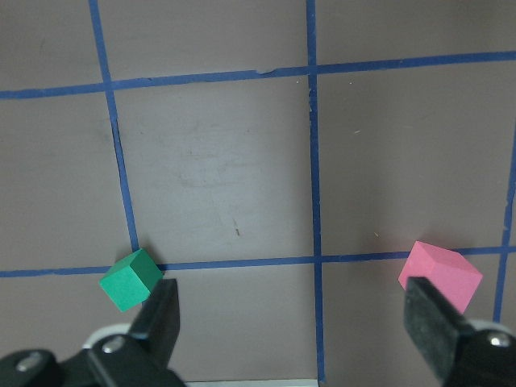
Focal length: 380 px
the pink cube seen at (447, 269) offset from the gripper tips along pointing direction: 25.6 cm
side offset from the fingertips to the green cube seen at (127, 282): left: 18.1 cm
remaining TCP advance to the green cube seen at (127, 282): 26.8 cm
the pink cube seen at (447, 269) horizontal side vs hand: right
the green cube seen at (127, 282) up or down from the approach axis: down
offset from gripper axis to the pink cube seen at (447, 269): right: 18.9 cm and down: 10.2 cm
